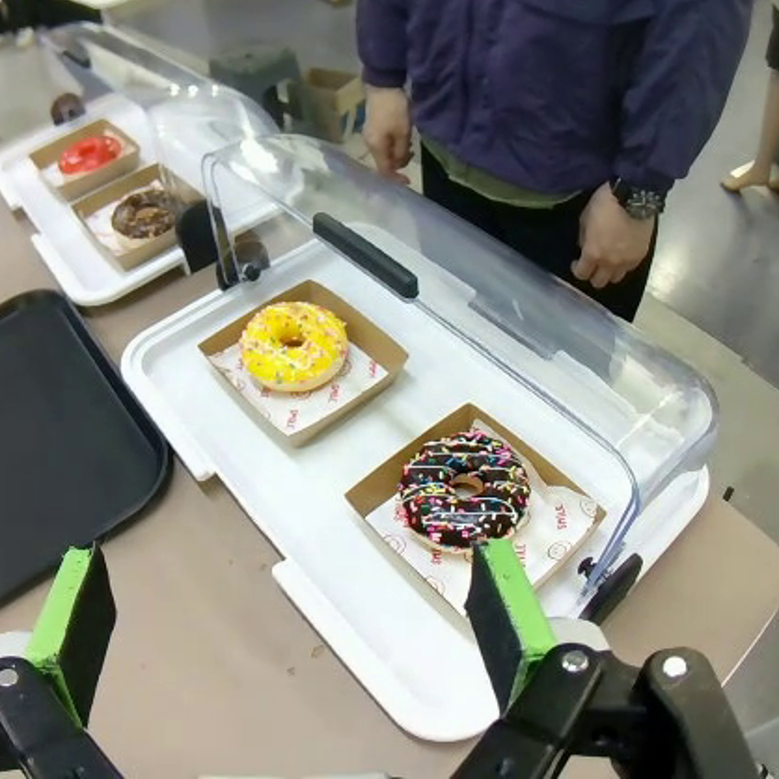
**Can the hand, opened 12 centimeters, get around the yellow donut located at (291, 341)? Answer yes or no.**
Yes

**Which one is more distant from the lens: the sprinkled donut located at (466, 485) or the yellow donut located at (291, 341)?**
It would be the yellow donut.

